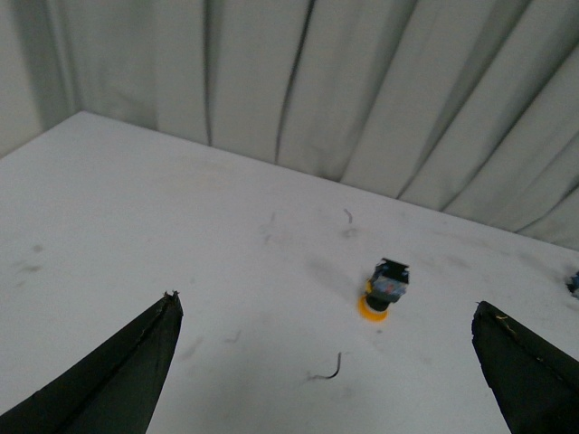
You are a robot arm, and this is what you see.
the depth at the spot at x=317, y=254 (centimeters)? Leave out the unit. 50.4
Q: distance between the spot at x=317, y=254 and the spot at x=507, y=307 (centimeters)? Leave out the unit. 28.0
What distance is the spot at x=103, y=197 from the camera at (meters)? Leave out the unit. 0.501
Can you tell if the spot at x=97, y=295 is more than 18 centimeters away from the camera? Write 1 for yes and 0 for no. 1
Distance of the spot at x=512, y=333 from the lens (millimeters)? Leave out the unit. 84
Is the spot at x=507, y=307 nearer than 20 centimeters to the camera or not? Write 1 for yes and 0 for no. 0
